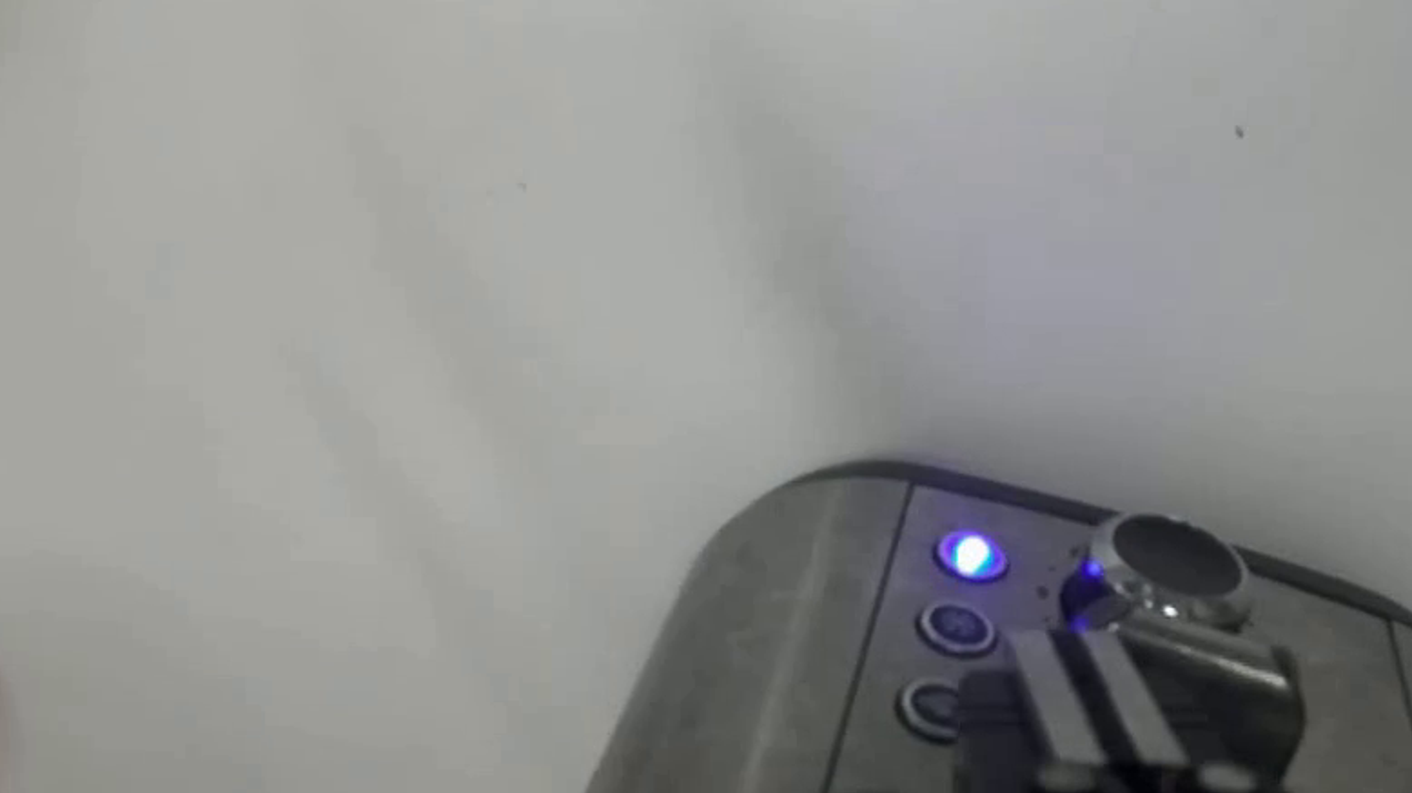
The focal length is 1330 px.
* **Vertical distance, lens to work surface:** 23.5 cm
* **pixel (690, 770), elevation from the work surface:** 9.5 cm
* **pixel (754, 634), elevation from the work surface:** 6.5 cm
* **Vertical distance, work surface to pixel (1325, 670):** 4.0 cm
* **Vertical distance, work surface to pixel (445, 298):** 0.0 cm
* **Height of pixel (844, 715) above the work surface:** 8.2 cm
